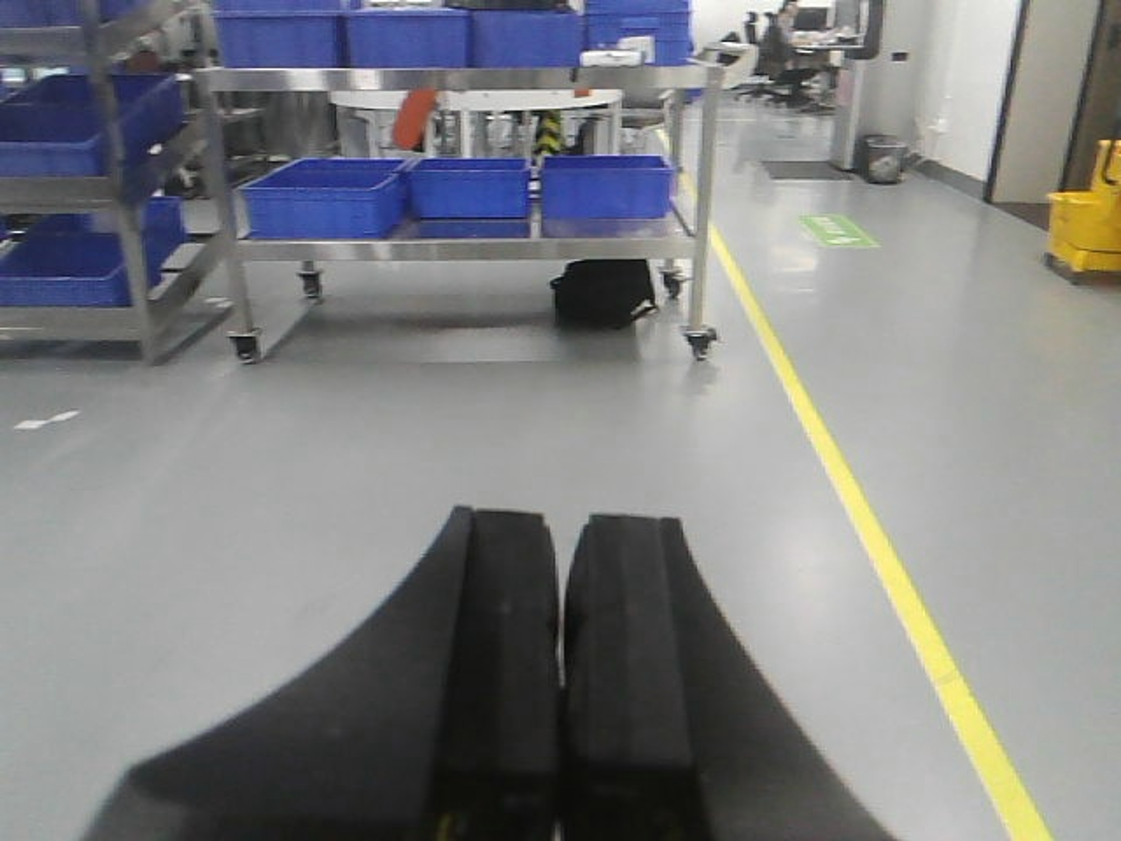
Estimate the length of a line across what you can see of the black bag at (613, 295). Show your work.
Real size ≈ 35.5 cm
Endpoints: (554, 295), (655, 295)
Size in pixels = 655 - 554 = 101 px
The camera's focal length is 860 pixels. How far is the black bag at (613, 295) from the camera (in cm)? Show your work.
Depth = focal length × real size / size in pixels = 860 × 35.5 / 101 = 302.3 cm
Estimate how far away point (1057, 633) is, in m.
1.507
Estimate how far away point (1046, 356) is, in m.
2.662
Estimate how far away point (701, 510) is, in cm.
187.2
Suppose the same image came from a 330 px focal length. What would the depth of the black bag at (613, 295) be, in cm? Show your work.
Depth = focal length × real size / size in pixels = 330 × 35.5 / 101 = 116.0 cm
